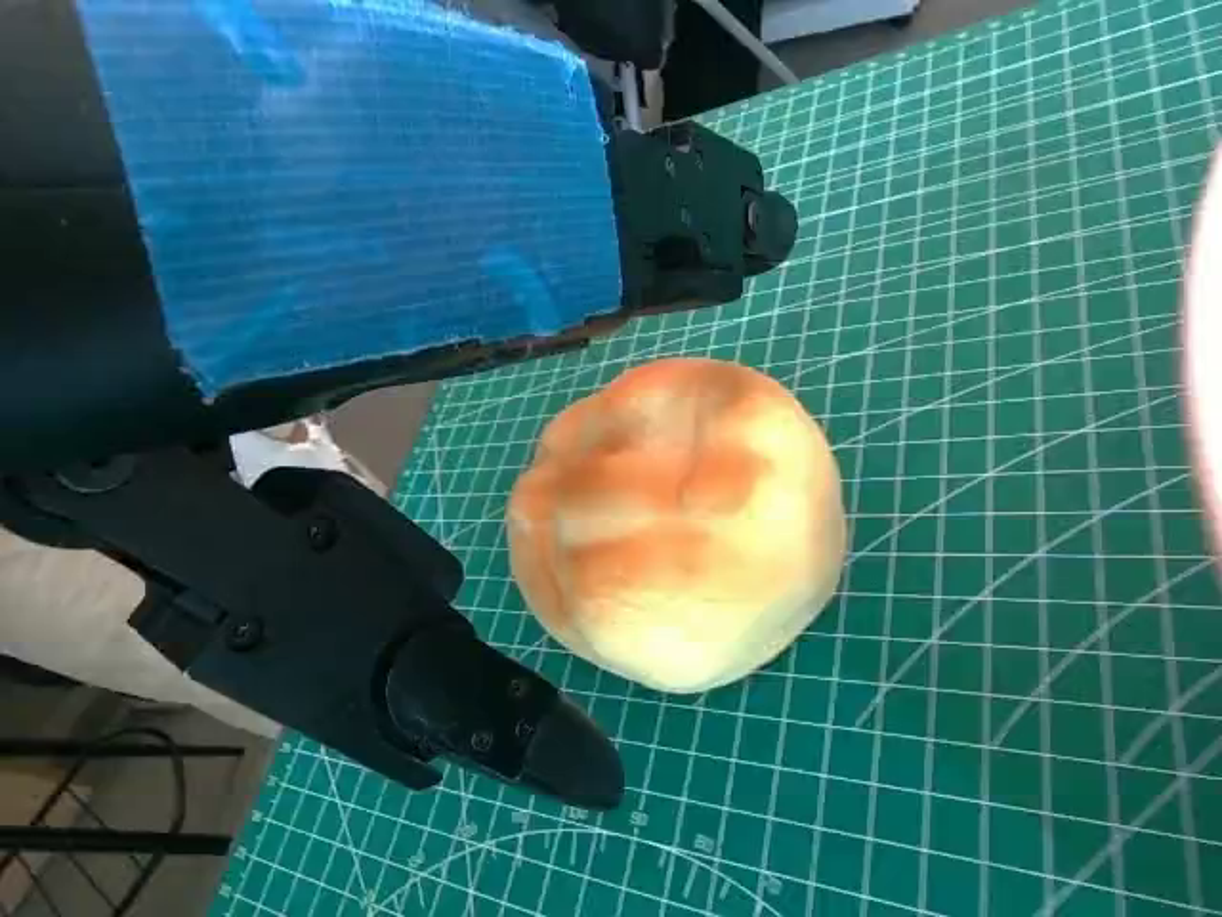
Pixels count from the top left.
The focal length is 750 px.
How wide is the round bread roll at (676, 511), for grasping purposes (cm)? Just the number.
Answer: 7
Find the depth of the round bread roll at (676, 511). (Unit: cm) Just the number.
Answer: 14
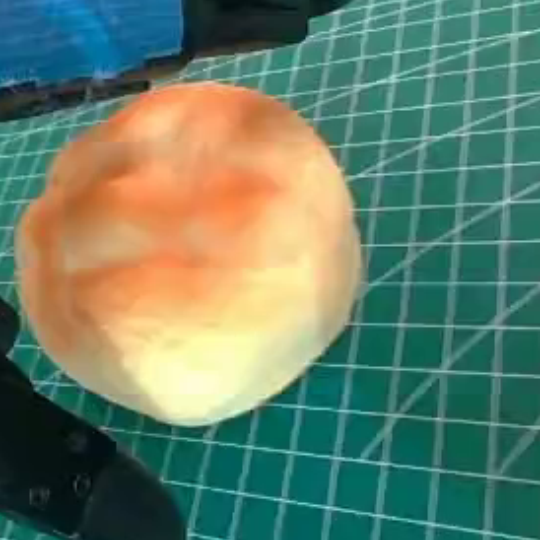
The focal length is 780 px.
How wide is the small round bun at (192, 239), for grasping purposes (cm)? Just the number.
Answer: 7
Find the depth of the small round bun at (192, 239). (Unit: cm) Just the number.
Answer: 15
